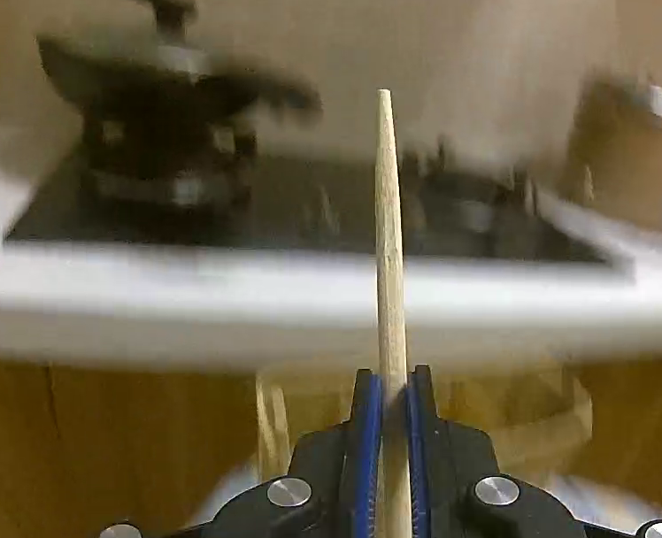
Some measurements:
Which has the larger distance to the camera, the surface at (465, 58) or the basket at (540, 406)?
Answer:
The surface at (465, 58), by depth.
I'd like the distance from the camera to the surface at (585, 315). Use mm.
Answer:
Its depth is about 496 mm.
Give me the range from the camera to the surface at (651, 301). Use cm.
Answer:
Its depth is about 55.3 cm.
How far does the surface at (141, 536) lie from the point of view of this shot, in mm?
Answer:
71 mm from the camera.
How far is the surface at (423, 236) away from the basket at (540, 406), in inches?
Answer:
11.8 in or so.
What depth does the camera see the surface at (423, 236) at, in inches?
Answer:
Maybe 23.5 in.
